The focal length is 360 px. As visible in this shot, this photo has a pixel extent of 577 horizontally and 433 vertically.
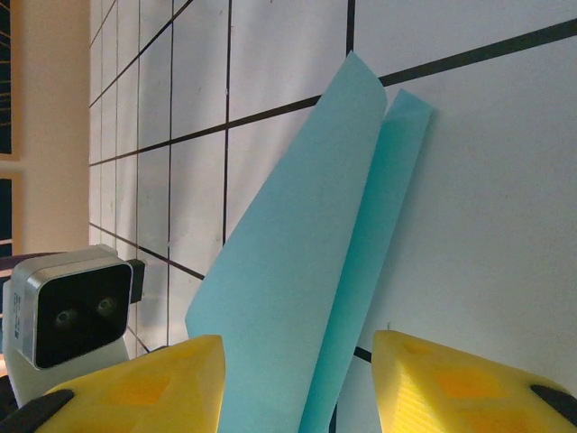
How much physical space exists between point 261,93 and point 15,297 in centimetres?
14.7

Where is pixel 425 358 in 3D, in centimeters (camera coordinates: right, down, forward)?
(2.8, 2.9, 7.3)

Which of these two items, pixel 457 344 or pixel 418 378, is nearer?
pixel 418 378

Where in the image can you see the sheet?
[297,271]

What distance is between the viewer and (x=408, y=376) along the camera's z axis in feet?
0.218

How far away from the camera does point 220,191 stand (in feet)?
0.741

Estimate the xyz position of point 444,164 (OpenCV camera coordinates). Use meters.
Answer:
(0.048, -0.017, 0.108)

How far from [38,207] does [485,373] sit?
73.3cm

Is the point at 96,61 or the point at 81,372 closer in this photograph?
the point at 81,372

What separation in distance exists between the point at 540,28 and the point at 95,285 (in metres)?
0.184

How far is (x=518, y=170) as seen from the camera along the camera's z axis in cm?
9.2

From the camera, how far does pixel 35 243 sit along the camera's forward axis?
62.1cm

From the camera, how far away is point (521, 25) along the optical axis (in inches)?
3.59

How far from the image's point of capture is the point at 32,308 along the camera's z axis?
142 millimetres

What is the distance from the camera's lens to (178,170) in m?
0.282

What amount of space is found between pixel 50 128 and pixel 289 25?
628 millimetres

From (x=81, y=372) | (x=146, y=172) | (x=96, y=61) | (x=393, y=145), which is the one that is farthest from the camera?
(x=96, y=61)

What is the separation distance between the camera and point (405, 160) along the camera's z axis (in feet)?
0.382
